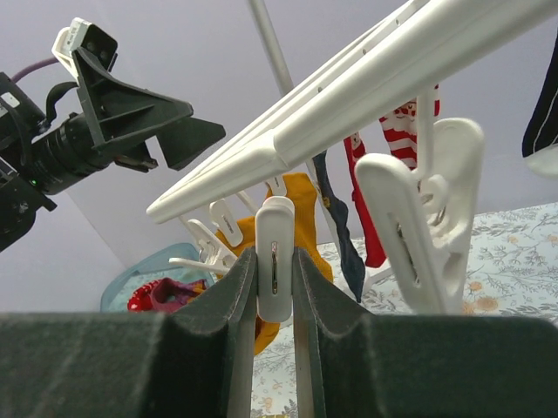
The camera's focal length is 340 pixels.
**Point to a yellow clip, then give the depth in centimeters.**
I can't tell, because I don't see any yellow clip.

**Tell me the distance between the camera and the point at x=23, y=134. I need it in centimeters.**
33.2 centimetres.

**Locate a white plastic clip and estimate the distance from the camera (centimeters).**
x=274, y=225, 12.8 centimetres

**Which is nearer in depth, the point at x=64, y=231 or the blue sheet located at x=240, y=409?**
I'd need a view that shows the blue sheet, and this one doesn't.

